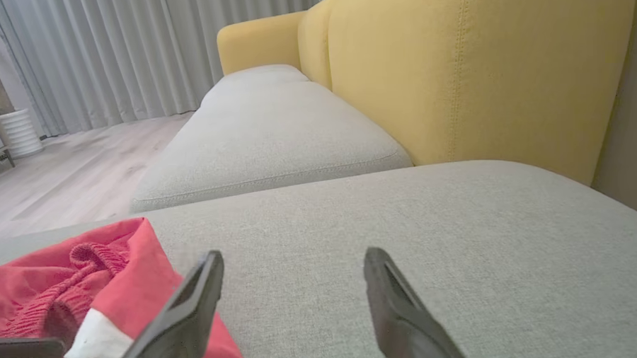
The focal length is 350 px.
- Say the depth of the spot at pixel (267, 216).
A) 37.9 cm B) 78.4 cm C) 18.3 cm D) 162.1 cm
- A
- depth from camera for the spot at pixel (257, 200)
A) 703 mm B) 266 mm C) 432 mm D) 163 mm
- C
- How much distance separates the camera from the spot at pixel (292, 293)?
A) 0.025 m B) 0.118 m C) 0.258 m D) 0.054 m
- C
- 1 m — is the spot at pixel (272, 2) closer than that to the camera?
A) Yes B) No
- B
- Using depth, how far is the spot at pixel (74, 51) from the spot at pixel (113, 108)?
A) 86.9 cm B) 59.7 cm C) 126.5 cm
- B
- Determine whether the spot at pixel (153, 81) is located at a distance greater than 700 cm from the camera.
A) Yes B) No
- B
